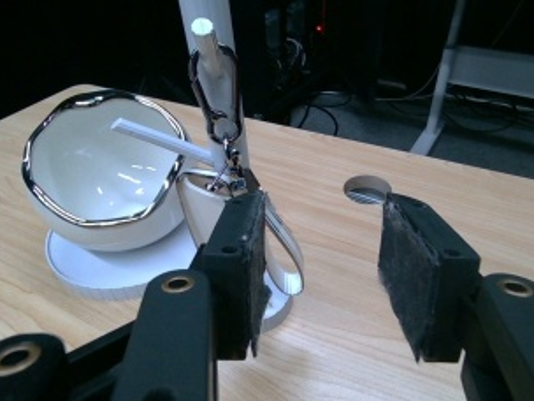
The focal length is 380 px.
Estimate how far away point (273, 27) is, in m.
1.699
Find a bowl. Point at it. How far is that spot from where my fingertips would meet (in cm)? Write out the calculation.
Where the fingertips would meet: at (322, 233), depth: about 11.2 cm
Bowl: at (97, 174), depth: about 34.6 cm
Ahead = object depth - fingertip depth = 34.6 - 11.2 = 23.4 cm
Right of the fingertips: about -18.6 cm
Down from the fingertips: about -3.9 cm
Distance = sqrt(ahead^2 + right^2 + down^2) = sqrt(23.4^2 + (-18.6)^2 + (-3.9)^2) = 30.1 cm
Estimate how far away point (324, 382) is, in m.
0.250
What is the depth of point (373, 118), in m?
1.802
